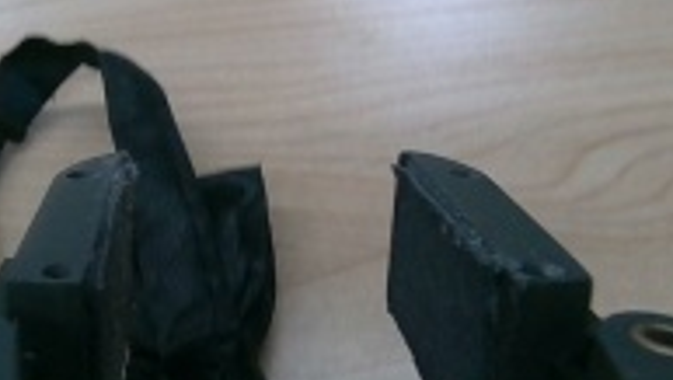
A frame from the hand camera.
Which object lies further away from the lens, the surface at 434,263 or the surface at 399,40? surface at 399,40
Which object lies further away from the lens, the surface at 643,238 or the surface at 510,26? surface at 510,26
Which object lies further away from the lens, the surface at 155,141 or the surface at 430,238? surface at 155,141
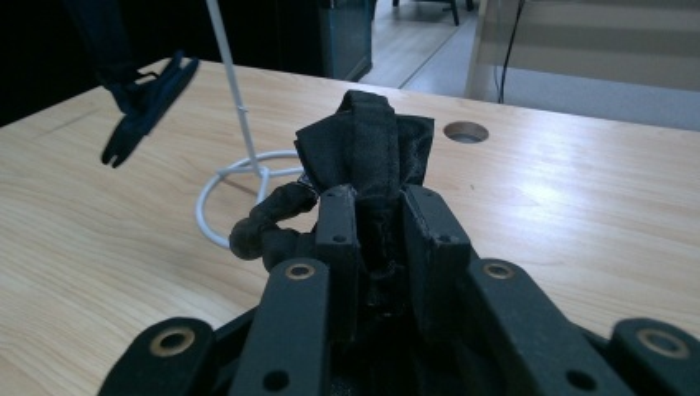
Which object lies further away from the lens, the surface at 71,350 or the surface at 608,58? surface at 608,58
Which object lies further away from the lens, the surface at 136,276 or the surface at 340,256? surface at 136,276
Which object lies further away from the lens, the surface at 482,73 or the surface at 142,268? surface at 482,73
